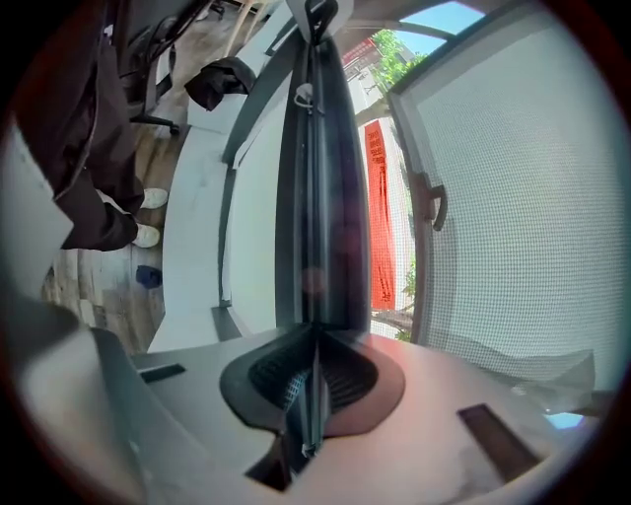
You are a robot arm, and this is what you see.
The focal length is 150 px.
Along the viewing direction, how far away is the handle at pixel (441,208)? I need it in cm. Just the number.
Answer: 24.9
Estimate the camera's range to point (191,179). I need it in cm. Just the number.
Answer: 66.8
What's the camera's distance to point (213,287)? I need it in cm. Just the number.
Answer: 73.1
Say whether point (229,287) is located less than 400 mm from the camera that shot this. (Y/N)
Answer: N
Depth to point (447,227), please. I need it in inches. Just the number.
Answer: 10.6
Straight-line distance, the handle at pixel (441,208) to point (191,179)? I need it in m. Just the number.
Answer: 1.114
